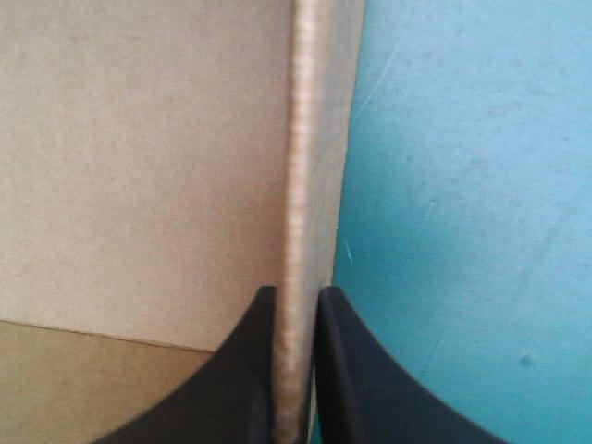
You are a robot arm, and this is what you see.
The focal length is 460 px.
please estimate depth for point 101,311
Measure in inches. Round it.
Point 101,311 sits about 7 in away.

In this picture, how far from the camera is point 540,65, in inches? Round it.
Its depth is about 6 in.

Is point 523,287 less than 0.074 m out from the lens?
No.

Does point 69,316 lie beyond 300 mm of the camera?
No.

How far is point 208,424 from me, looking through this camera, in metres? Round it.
Looks like 0.06 m.

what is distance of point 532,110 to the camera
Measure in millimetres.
Maybe 158 mm.

